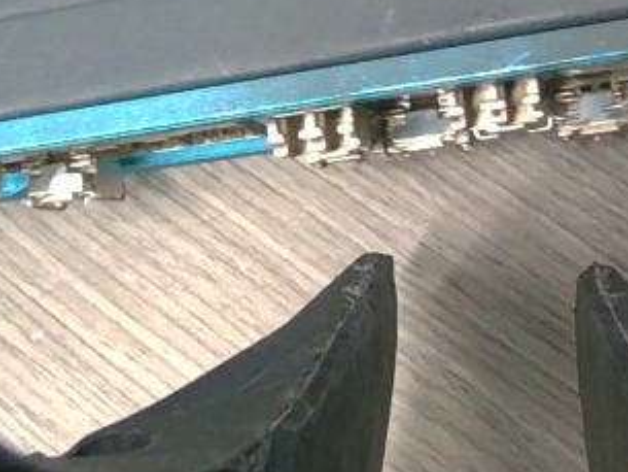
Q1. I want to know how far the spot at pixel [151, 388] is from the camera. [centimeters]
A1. 18.3 cm

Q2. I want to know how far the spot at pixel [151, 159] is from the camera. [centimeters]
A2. 18.1 cm

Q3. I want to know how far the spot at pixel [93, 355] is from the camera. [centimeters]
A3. 18.9 cm

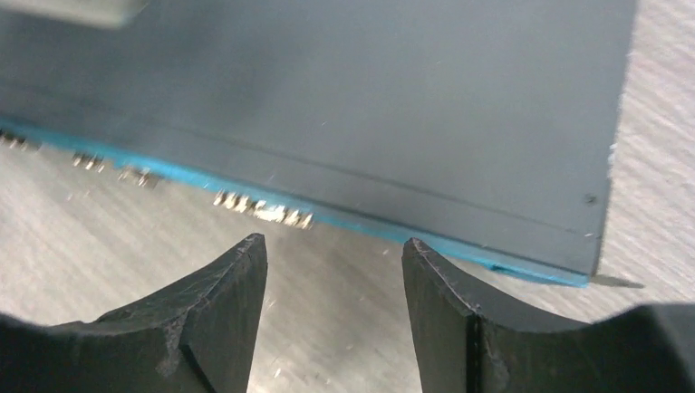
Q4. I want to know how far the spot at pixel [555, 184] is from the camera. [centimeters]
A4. 15.9 cm

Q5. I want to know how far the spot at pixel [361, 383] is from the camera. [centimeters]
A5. 18.6 cm

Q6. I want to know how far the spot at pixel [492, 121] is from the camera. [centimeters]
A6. 16.4 cm

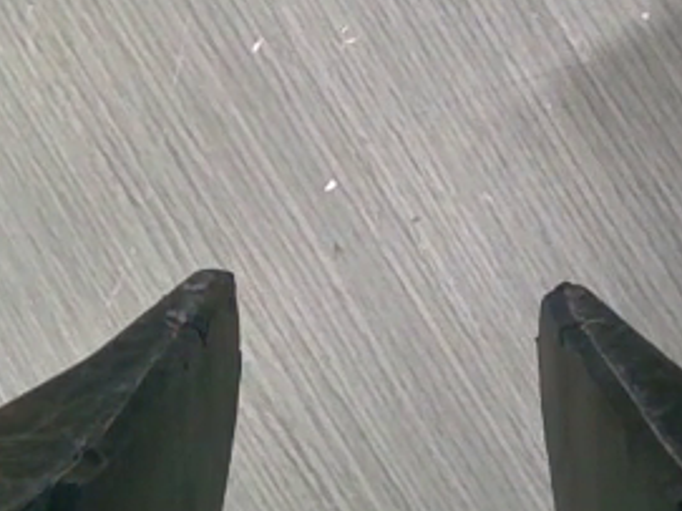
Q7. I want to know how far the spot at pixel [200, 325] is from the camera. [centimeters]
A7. 12.1 cm

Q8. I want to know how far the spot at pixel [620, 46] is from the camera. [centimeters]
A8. 19.8 cm

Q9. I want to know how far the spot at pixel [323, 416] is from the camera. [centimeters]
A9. 25.9 cm

